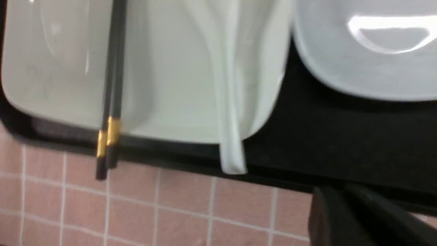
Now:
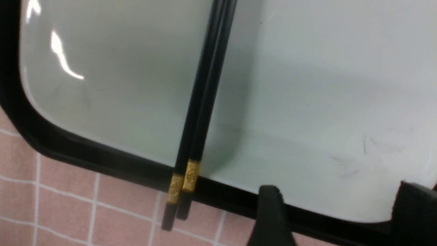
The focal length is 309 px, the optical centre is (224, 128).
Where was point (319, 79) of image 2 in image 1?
[201, 45]
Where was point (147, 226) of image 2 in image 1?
[104, 200]
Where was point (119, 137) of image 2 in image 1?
[68, 114]
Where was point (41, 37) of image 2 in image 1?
[20, 54]
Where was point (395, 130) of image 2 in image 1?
[259, 71]
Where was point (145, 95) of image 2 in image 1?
[88, 83]
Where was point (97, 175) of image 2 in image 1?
[65, 157]
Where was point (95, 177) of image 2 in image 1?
[63, 160]
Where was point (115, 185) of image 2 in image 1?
[77, 165]
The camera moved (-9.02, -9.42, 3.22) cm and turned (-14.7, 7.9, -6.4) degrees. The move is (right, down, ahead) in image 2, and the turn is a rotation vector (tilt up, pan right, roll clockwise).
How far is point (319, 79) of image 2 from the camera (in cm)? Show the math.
In image 1: (201, 45)
Lens distortion: small
Without the rotation = (201, 45) rotated by (14.7, -7.9, 6.4) degrees = (168, -56)
Shift in x = 168 - 319 = -151 px
Pixels from centre = 168 - 224 = -56 px
Depth = (focal length * move right - pixels from centre * move ahead) / shift = (309 * (-9.02) - (-56) * 3.22) / (-151) = (-2787.18 - (-180.32)) / (-151) = -2606.86 / (-151) = 17.3 cm
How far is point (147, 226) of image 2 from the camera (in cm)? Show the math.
In image 1: (104, 200)
Lens distortion: small
Without the rotation = (104, 200) rotated by (14.7, -7.9, 6.4) degrees = (52, 105)
Shift in y = 105 - 226 = -121 px
Pixels from centre = 105 - 128 = -23 px
Depth = (focal length * move down - pixels from centre * move ahead) / shift = (309 * (-9.42) - (-23) * 3.22) / (-121) = (-2910.78 - (-74.06)) / (-121) = -2836.72 / (-121) = 23.4 cm
